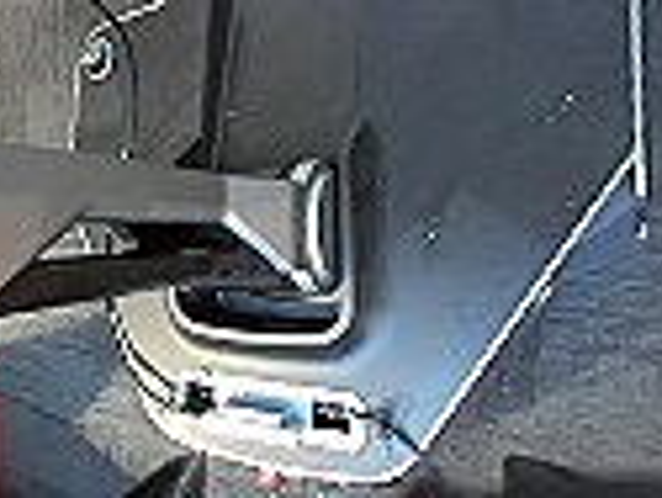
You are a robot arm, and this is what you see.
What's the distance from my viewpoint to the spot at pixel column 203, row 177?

294 millimetres

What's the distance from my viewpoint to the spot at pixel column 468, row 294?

421 millimetres

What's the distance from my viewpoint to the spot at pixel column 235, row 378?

499 millimetres

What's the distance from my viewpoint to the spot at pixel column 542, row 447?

710 millimetres

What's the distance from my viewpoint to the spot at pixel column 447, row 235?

431 millimetres

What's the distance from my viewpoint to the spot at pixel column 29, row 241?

183 millimetres

